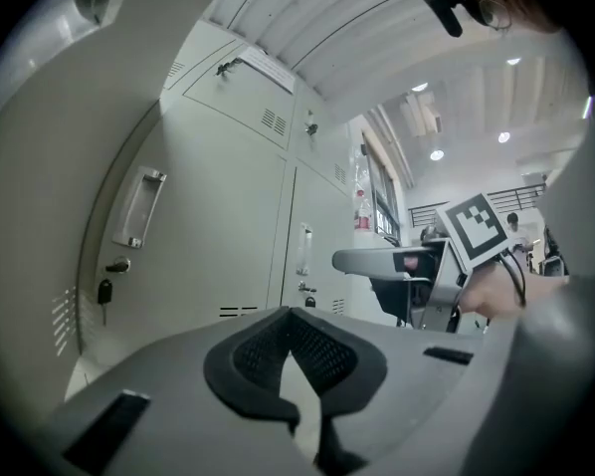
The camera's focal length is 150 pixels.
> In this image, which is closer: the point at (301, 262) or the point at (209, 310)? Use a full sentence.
Comparing how far the point at (301, 262) and the point at (209, 310) are from the camera, the nearer is the point at (209, 310).
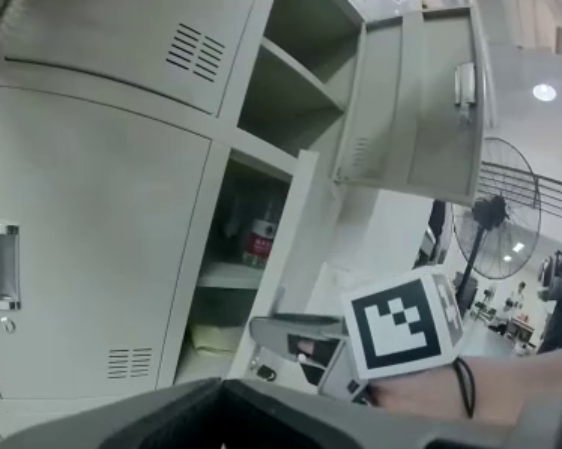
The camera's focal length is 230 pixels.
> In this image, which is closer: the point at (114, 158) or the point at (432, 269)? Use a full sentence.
Comparing how far the point at (114, 158) and the point at (432, 269) are from the camera, the nearer is the point at (432, 269).
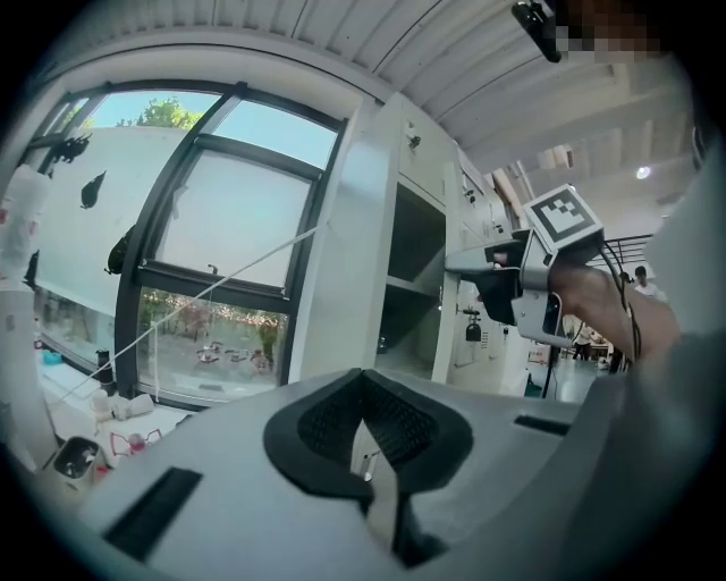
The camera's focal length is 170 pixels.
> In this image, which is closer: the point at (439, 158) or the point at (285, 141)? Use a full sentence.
Comparing how far the point at (439, 158) and the point at (285, 141) are from the camera, the nearer is the point at (439, 158).
